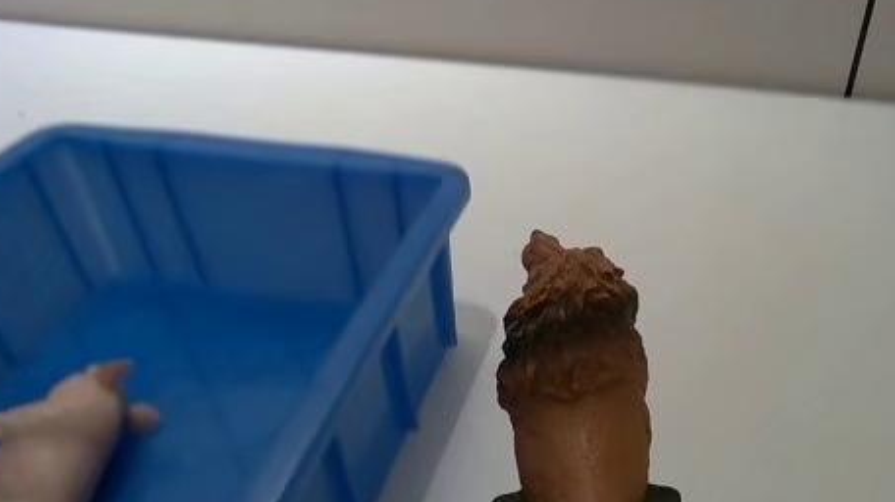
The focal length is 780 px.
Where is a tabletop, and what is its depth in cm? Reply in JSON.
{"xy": [882, 338], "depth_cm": 32.6}
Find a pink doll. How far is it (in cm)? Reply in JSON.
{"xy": [18, 483], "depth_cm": 22.0}
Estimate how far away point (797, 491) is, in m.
0.265
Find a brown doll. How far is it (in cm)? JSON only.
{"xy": [576, 404], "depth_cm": 16.2}
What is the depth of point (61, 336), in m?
0.309
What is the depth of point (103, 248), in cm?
32.6
